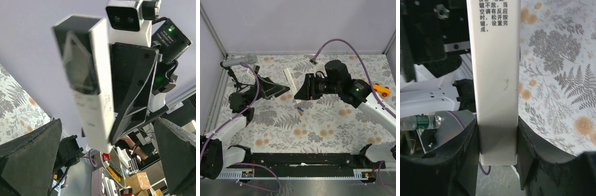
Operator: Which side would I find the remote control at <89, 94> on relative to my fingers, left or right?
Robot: left
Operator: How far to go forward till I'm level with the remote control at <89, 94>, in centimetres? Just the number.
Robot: 1.0
